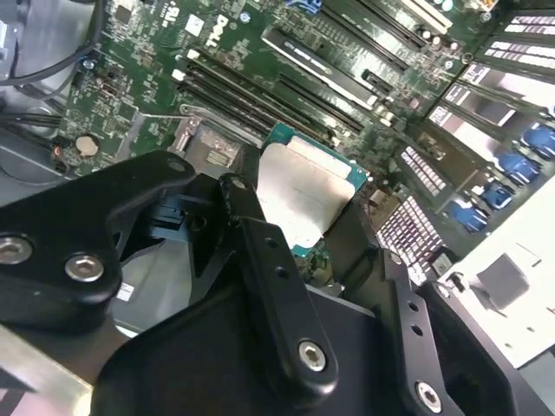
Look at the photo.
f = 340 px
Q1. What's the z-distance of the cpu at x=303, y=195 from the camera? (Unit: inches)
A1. about 5.7 inches

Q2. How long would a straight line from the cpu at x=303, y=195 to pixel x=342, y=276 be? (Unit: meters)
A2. about 0.036 meters

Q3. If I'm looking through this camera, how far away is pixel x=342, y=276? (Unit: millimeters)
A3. about 132 millimeters

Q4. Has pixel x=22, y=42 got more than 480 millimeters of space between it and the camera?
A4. no

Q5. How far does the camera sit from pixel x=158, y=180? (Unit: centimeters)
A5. about 9.5 centimeters

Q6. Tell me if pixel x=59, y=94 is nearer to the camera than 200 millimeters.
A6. no

